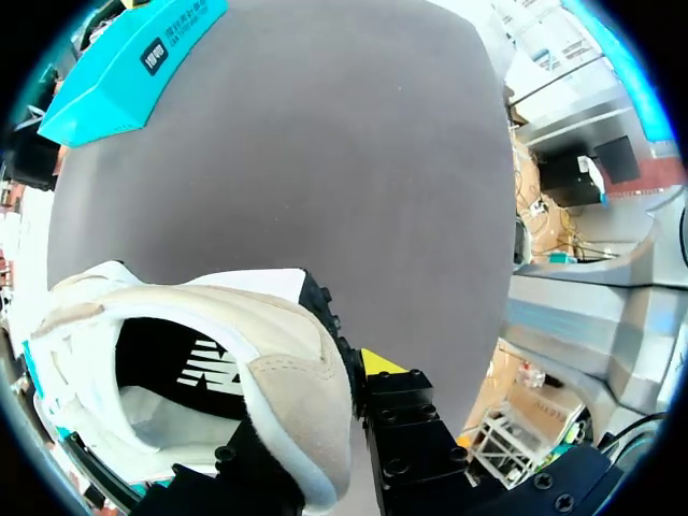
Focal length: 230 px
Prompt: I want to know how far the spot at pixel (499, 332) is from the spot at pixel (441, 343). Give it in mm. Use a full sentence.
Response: The segment joining the spot at pixel (499, 332) and the spot at pixel (441, 343) has a length of 137 millimeters.

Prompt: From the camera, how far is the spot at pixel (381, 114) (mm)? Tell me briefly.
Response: The spot at pixel (381, 114) sits 267 millimeters from the camera.

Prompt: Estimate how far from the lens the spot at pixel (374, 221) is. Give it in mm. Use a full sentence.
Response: The estimated depth of the spot at pixel (374, 221) from the camera is 272 millimeters.

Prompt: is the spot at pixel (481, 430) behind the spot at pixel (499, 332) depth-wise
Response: Yes.

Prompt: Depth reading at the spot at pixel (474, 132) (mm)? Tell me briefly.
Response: The depth of the spot at pixel (474, 132) is 295 millimeters.

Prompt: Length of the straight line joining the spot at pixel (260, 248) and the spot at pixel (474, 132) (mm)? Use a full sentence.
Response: Going straight from the spot at pixel (260, 248) to the spot at pixel (474, 132) covers 386 millimeters.

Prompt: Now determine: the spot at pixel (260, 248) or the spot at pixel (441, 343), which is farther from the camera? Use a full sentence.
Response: Looking at the spot at pixel (260, 248) and the spot at pixel (441, 343), the one further back is the spot at pixel (441, 343).

